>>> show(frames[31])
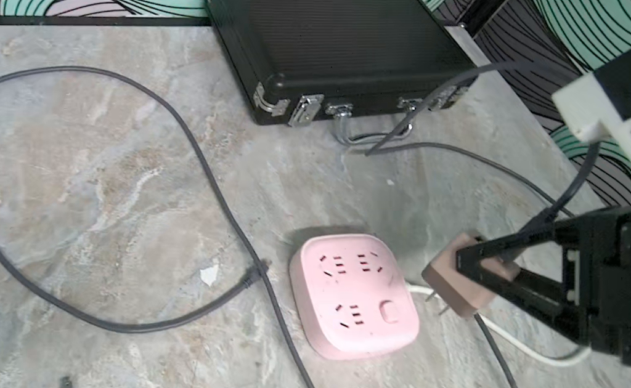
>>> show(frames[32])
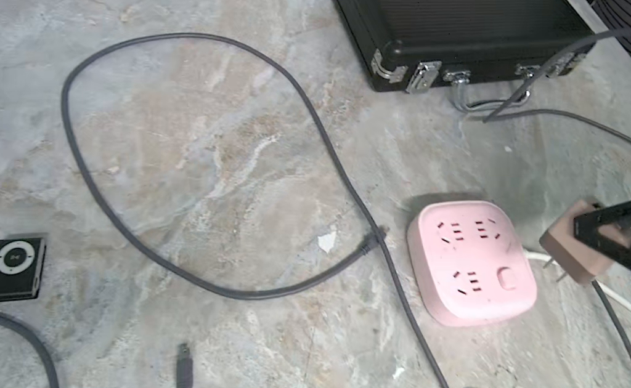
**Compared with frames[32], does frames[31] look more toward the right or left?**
Right

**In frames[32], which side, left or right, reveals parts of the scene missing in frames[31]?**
Left

